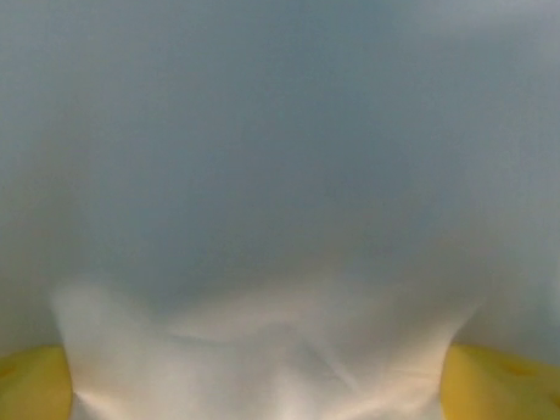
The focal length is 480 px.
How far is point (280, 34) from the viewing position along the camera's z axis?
6.6 cm

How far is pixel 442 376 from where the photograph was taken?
86 mm

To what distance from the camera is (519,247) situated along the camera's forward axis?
7.7 cm

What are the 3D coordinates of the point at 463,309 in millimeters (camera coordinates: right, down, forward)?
(29, 16, 79)

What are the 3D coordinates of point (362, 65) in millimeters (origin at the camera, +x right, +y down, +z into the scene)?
(12, -21, 68)

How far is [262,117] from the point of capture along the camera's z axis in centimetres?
6.9

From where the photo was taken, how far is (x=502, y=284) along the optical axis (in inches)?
3.08

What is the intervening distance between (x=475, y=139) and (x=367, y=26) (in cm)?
2.3

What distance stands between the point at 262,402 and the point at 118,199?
0.136 feet

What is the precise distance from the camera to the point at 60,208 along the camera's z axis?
2.73 inches

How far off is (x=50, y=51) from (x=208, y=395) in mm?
59

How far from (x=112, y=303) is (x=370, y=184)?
44mm

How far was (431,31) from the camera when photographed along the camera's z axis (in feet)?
0.222

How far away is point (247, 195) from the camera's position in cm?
7.1

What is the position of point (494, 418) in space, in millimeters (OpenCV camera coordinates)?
(33, 32, 76)

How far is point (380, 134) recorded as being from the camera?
0.232ft

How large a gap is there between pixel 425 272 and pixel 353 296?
12mm
